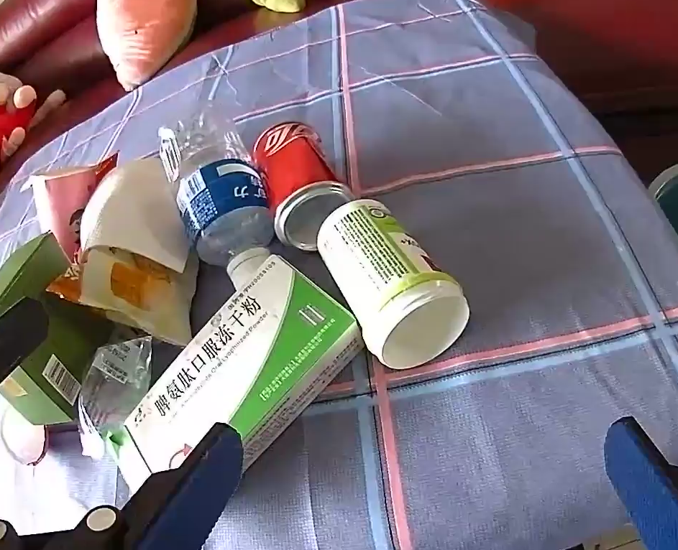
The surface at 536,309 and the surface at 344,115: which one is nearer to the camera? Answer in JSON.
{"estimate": "surface at 536,309"}
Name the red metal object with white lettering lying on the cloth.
a soda can
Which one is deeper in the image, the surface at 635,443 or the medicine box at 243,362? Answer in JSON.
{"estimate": "medicine box at 243,362"}
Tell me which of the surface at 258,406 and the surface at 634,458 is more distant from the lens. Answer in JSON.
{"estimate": "surface at 258,406"}
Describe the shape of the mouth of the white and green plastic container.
round
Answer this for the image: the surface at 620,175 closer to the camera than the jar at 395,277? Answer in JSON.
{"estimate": false}
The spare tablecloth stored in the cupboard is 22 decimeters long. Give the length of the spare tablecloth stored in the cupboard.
22 decimeters
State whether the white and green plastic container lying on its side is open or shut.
open
